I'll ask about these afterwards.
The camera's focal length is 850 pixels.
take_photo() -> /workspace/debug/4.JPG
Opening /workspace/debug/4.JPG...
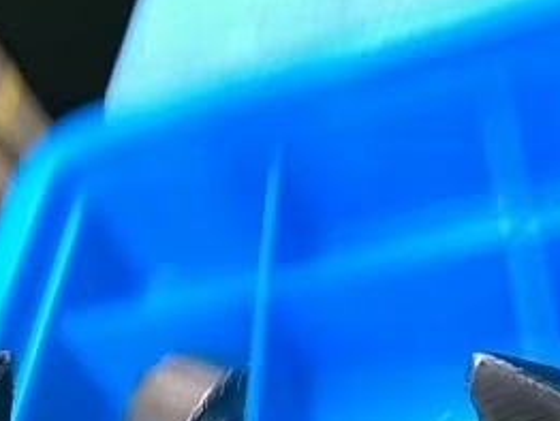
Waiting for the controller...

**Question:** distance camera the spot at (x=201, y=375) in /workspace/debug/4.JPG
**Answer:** I'd estimate 19.7 centimeters.

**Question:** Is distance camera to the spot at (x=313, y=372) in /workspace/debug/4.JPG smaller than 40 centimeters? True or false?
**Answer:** true

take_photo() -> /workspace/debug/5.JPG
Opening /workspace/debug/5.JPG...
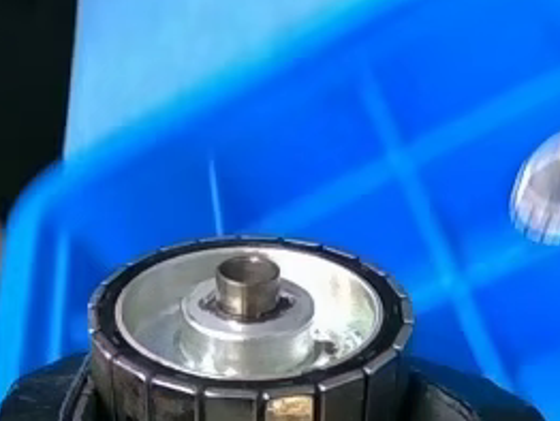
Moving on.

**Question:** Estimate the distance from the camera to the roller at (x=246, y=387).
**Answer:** Around 8.1 centimeters.

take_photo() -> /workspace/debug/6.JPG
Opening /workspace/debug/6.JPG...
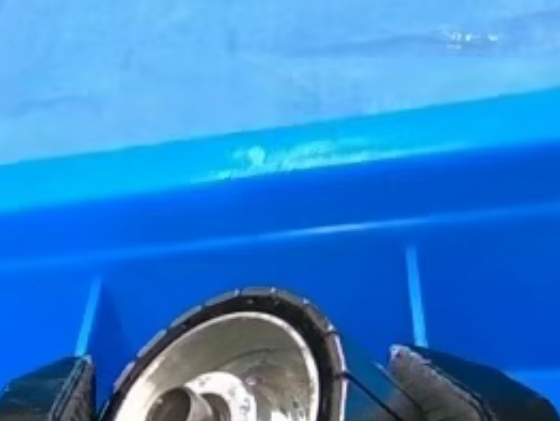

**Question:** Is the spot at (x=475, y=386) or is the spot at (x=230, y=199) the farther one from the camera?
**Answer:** The spot at (x=230, y=199) is further away.

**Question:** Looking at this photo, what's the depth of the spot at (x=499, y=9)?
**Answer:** 26.7 centimeters from the camera.

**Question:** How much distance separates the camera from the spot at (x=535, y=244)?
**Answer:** About 13.8 centimeters.

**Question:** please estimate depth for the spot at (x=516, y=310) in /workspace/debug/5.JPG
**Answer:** 19.4 centimeters, roughly.

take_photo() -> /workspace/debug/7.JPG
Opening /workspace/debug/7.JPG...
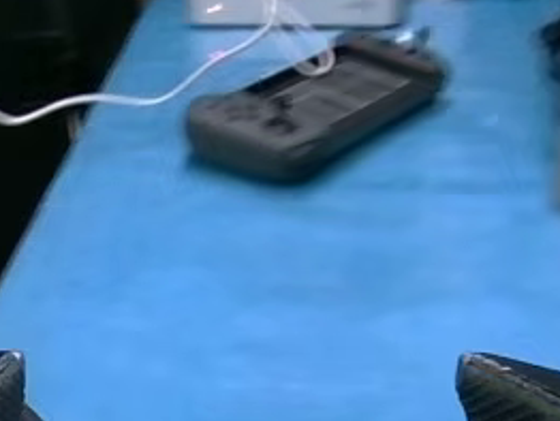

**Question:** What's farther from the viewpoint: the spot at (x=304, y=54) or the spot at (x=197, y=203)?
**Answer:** The spot at (x=304, y=54) lies farther out.

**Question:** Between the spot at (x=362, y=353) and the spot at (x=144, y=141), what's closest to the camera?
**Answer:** It looks like the spot at (x=362, y=353) is nearer.

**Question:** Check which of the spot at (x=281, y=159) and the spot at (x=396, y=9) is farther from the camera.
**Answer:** The spot at (x=396, y=9) lies farther out.

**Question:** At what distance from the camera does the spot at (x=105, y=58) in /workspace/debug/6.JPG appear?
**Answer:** I'd estimate 29.1 centimeters.

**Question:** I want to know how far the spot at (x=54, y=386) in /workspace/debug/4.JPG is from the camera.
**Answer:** About 19.8 centimeters.

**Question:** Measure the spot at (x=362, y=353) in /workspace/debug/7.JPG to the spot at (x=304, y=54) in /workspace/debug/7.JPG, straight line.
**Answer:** roughly 38.0 centimeters

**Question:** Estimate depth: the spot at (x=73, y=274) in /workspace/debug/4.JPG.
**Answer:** 21.6 centimeters.

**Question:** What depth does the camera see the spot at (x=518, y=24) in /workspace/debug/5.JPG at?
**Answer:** I'd say 23.8 centimeters.

